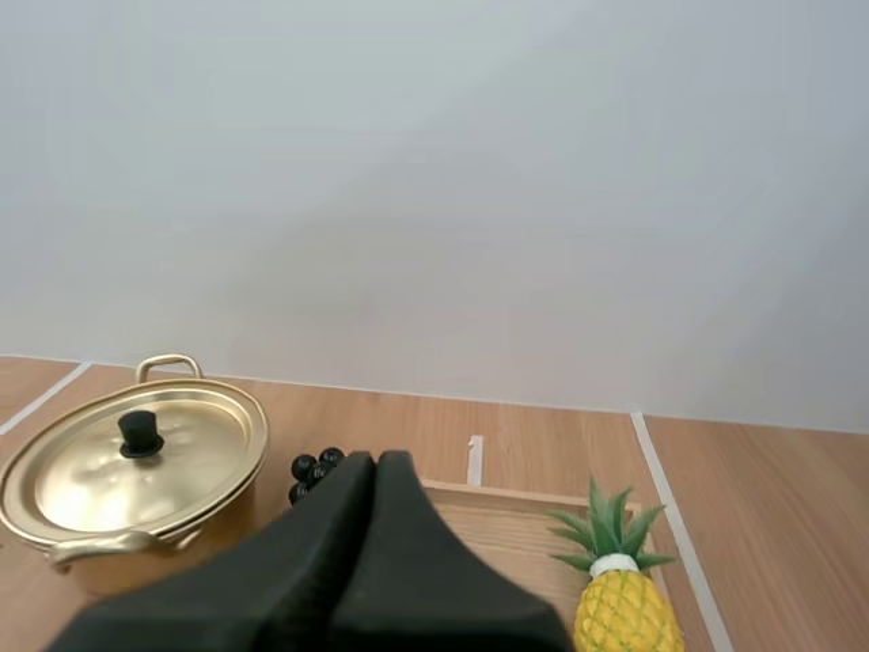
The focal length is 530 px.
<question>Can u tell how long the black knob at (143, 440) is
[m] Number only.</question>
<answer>0.032</answer>
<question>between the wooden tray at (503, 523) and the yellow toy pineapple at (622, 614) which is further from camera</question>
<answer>wooden tray</answer>
